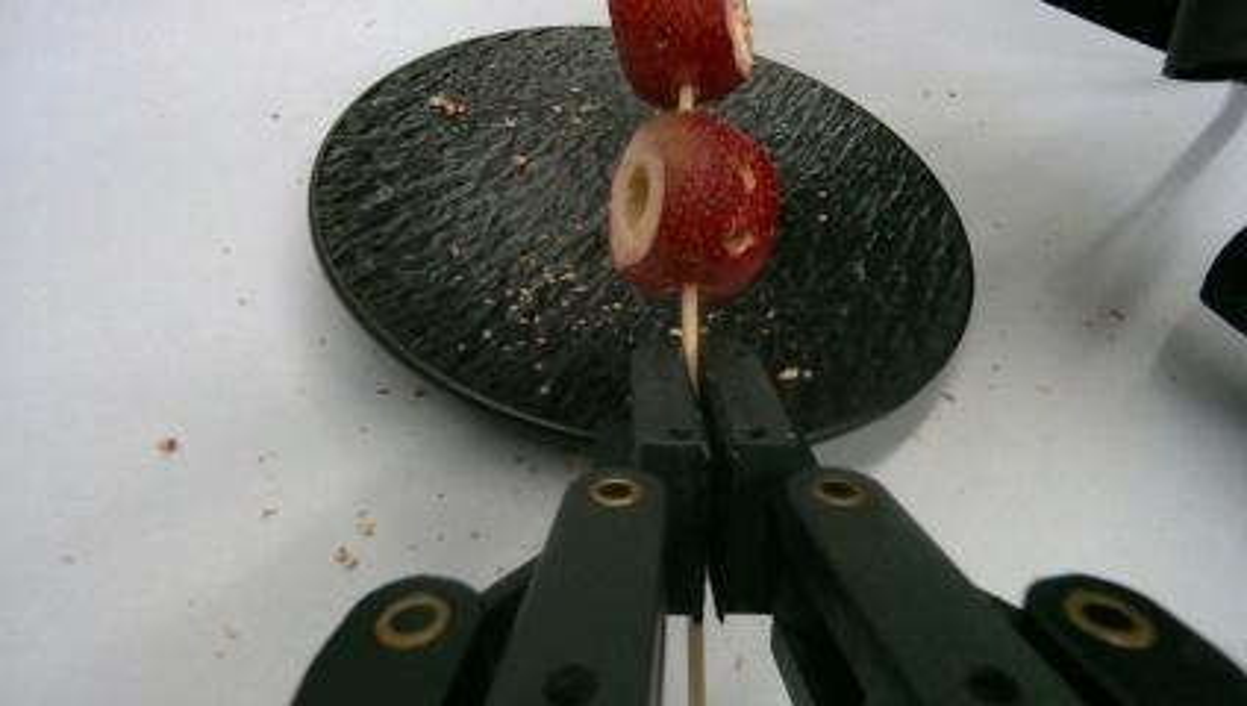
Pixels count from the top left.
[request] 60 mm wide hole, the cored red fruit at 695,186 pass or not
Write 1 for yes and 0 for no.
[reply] 1
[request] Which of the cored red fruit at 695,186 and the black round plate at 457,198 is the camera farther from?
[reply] black round plate
